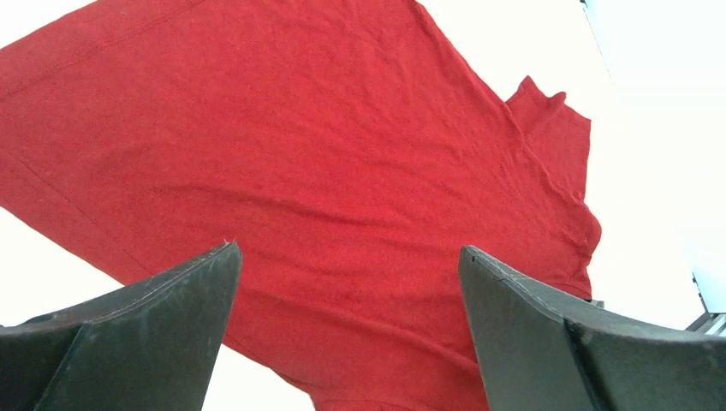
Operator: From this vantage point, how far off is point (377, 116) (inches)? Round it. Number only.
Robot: 17
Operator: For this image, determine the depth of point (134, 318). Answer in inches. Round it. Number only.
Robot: 3
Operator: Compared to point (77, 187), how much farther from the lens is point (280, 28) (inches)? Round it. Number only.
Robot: 5
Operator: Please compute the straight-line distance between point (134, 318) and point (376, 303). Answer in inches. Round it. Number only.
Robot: 12
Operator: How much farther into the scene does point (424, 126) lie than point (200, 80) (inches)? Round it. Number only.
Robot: 5
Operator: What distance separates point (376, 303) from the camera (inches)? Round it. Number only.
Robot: 15
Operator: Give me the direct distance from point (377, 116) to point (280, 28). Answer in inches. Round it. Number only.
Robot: 6
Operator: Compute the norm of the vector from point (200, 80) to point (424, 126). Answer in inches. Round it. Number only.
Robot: 10
